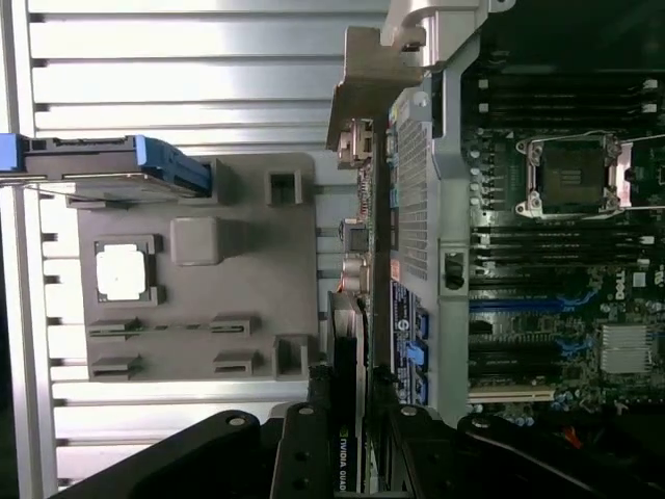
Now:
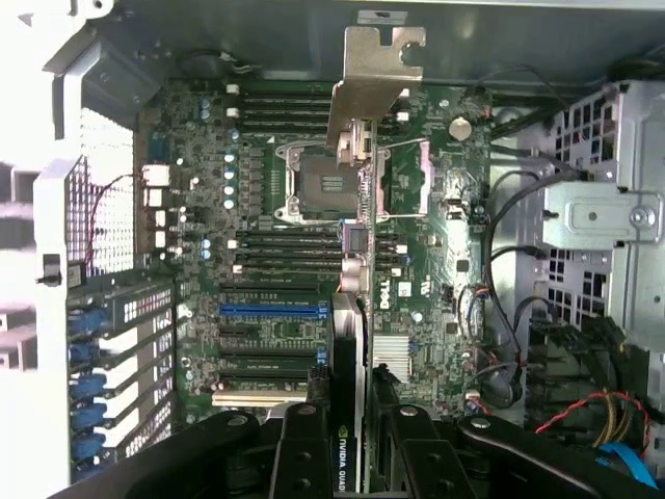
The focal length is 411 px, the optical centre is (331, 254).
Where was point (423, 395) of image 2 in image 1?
[657, 384]
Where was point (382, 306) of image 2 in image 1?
[618, 296]
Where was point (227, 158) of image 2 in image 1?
[473, 154]
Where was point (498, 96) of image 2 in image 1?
out of view
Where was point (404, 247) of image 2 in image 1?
[651, 238]
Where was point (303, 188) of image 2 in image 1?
[544, 183]
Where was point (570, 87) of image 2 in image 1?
out of view
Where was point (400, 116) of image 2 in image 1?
[648, 108]
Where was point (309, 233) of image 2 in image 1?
[548, 227]
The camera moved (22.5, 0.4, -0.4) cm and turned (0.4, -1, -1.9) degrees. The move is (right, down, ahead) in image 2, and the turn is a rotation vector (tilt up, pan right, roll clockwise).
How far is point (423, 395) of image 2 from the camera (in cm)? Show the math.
In image 1: (657, 384)
Lens distortion: small
With the camera's turn undone = (657, 384) rotated by (-0.4, 1, 1.9) degrees = (665, 400)
Disparity in x = 665 - 423 = 242 px
Pixels from centre = 665 - 331 = 334 px
Depth = (focal length * move right - pixels from centre * move ahead) / disparity = (411 * 22.5 - 334 * (-0.4)) / 242 = (9247.5 - (-133.6)) / 242 = 9381.1 / 242 = 38.8 cm
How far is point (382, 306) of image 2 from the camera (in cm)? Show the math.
In image 1: (618, 296)
Lens distortion: small
With the camera's turn undone = (618, 296) rotated by (-0.4, 1, 1.9) degrees = (627, 309)
Disparity in x = 627 - 382 = 245 px
Pixels from centre = 627 - 331 = 296 px
Depth = (focal length * move right - pixels from centre * move ahead) / disparity = (411 * 22.5 - 296 * (-0.4)) / 245 = (9247.5 - (-118.4)) / 245 = 9365.9 / 245 = 38.2 cm
